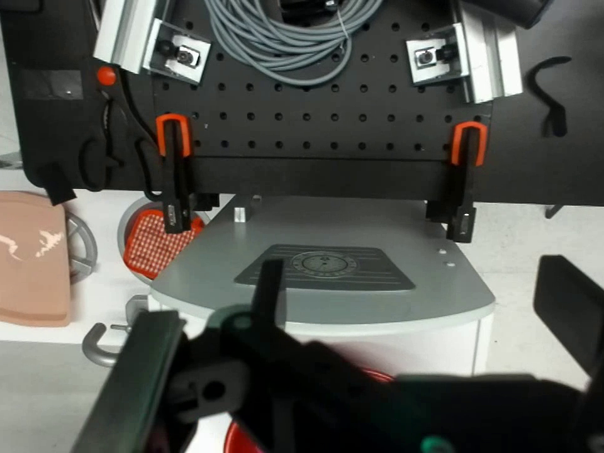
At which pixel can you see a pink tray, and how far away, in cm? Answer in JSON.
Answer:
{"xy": [26, 264], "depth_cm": 75.2}

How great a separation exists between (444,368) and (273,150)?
0.782 ft

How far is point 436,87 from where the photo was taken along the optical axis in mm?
399

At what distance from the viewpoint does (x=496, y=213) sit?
114.0 centimetres

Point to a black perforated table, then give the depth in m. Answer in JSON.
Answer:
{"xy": [317, 173], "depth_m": 0.437}

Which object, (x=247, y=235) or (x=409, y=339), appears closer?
(x=409, y=339)

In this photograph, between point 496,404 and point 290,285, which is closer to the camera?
point 496,404

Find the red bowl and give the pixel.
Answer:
[239, 439]

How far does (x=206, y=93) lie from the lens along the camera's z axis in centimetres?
41.9

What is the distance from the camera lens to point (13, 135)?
1.190 metres

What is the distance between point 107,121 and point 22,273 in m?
0.439

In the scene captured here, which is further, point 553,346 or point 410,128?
point 553,346

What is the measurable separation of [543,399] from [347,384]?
3.9cm

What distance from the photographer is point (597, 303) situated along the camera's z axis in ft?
0.403

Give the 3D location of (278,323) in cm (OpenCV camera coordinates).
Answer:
(-0.7, 2.8, 13.3)

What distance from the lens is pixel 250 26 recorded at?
383 mm

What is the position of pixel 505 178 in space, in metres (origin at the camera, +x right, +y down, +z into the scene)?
(0.193, -0.045, 0.428)

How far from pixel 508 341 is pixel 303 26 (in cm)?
113.2

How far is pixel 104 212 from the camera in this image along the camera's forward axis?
74.9cm

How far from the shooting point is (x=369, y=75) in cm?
40.2
